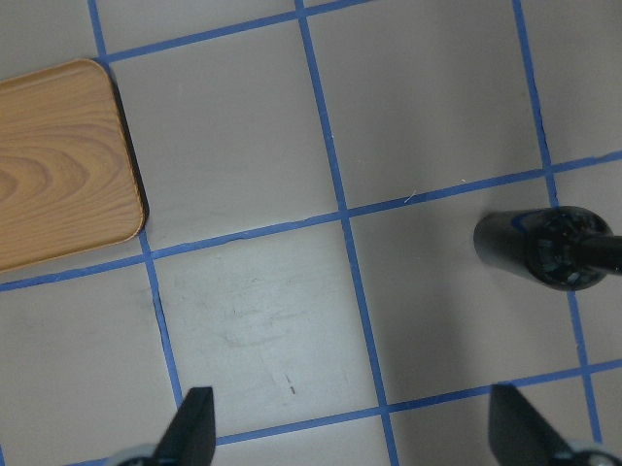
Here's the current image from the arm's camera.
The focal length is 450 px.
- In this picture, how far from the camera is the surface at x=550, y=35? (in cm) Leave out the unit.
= 51.4
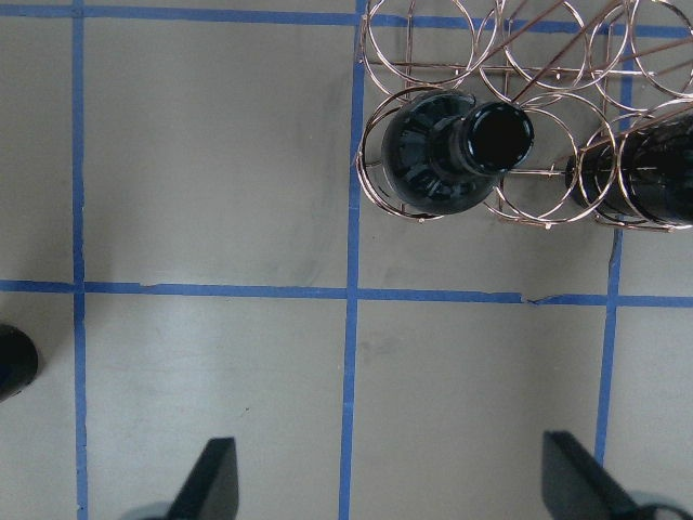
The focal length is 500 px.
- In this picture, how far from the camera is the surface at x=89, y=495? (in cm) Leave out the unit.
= 46.8
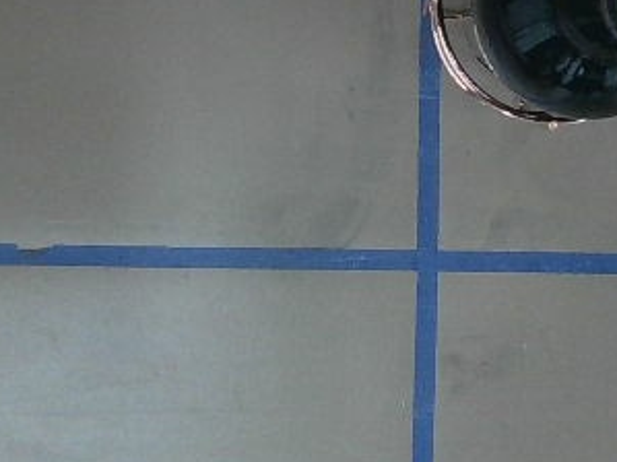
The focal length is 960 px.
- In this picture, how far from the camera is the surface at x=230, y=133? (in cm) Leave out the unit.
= 45.3
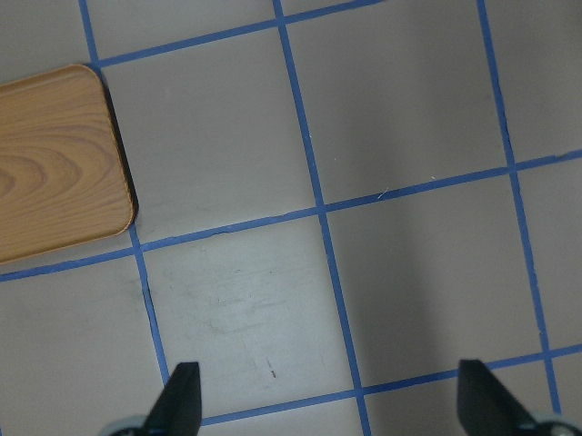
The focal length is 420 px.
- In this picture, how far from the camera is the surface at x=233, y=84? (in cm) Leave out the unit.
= 52.8
